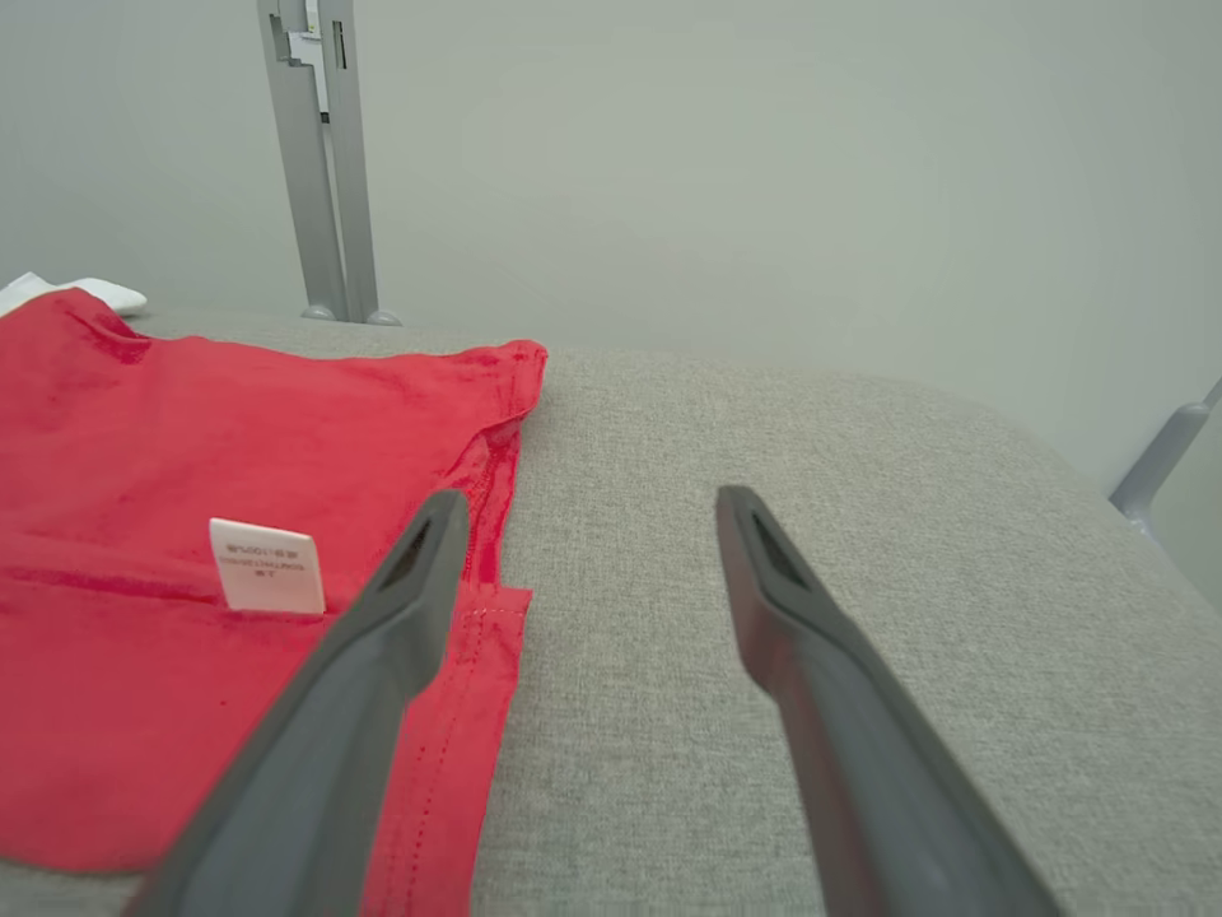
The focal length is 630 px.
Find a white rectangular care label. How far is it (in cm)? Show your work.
Pixel: (265, 555)
Edges: (218, 563), (318, 569)
Apparent size = sqrt((318 - 218)^2 + (569 - 563)^2) = 100 px
True size ≈ 2.7 cm
Distance from the camera = focal length * true size / apparent size = 630 * 2.7 / 100 = 17.0 cm
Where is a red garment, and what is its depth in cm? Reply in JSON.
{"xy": [15, 679], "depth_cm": 16.2}
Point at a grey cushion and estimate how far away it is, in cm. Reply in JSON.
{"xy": [1164, 778], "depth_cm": 18.8}
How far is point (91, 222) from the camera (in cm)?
64.0
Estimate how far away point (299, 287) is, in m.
0.674
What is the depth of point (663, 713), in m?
0.185
